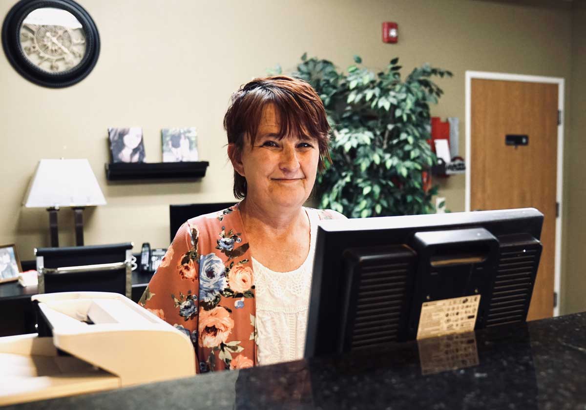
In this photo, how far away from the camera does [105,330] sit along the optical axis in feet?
2.45

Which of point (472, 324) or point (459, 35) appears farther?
point (459, 35)

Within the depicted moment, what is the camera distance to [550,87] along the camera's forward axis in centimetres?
483

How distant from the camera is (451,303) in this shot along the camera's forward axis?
892 mm

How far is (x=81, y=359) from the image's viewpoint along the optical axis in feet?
2.62

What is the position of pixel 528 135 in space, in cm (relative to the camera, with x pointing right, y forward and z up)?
(203, 471, 60)

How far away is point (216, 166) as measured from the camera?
3672 millimetres

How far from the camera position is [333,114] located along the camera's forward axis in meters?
3.70

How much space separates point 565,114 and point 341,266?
4.78 meters

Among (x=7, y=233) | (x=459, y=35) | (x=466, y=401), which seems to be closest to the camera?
(x=466, y=401)

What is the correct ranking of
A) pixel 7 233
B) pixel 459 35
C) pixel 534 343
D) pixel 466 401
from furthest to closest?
pixel 459 35, pixel 7 233, pixel 534 343, pixel 466 401

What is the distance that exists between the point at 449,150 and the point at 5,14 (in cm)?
318

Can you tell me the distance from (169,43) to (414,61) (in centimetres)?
189

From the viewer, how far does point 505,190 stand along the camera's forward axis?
15.2ft

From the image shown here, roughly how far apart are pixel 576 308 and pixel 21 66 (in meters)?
4.78

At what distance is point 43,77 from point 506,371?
3176 millimetres

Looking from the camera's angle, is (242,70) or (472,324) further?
(242,70)

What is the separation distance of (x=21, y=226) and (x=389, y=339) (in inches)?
115

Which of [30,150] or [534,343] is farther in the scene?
[30,150]

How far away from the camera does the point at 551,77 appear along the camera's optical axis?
4.82m

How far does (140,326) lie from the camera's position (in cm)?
77

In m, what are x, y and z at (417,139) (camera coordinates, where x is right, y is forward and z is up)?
(0.84, 3.69, 0.44)

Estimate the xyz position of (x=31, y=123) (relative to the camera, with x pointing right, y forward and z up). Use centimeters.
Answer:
(-154, 321, 48)
